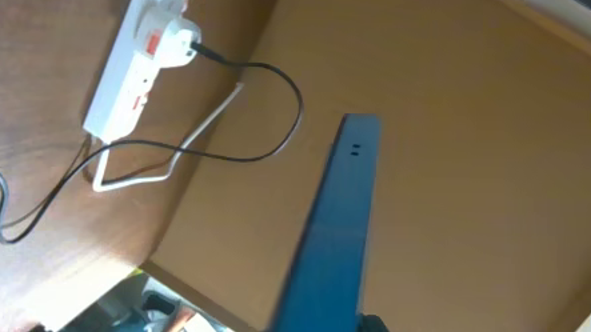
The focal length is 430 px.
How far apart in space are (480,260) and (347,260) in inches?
30.98

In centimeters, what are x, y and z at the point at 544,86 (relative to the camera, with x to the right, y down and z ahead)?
(42.4, -13.7, 70.4)

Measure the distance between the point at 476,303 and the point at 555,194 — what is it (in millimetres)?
254

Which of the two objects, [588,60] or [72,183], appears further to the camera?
[588,60]

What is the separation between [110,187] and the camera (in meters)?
0.586

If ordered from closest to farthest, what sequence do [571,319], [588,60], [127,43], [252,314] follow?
[127,43] < [588,60] < [571,319] < [252,314]

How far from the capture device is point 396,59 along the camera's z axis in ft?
2.489

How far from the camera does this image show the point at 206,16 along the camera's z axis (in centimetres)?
57.8

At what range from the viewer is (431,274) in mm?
810

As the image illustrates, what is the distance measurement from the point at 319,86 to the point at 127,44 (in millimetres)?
427

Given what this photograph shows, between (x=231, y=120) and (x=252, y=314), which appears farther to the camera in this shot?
(x=252, y=314)

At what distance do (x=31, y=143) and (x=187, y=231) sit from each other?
1.831 feet

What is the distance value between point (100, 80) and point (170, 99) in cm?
17.0

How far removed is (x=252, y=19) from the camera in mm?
737

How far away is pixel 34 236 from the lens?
1.619 feet

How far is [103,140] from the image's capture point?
0.513 metres

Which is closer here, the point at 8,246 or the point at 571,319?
the point at 8,246

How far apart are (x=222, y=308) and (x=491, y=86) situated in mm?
711

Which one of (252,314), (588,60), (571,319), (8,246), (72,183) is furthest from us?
(252,314)

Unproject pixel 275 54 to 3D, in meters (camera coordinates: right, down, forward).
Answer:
(-0.035, -0.207, 0.817)

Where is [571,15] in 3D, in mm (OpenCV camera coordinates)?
(450, -246, 672)

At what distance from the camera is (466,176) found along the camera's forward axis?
29.99 inches

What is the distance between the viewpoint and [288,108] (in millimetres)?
827
